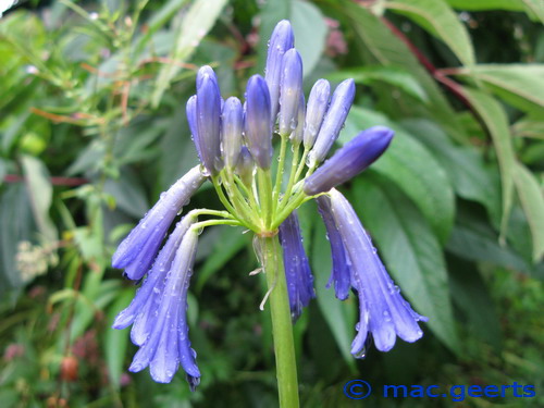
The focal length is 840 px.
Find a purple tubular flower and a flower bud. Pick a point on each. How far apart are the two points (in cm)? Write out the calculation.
Purple tubular flower: pixel (373, 285), depth ≈ 22.0 cm
Flower bud: pixel (209, 120), depth ≈ 21.0 cm
Difference across the image ≈ 6.0 cm
Depth difference = 22.0 - 21.0 = 1.0 cm
Total distance = √(difference across the image² + depth difference²) = √(6.0² + 1.0²) = 6.1 cm
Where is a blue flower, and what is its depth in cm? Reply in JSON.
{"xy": [165, 311], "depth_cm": 22.3}
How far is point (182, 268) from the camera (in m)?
0.222
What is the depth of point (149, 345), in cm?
22.5
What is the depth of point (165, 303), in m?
0.224
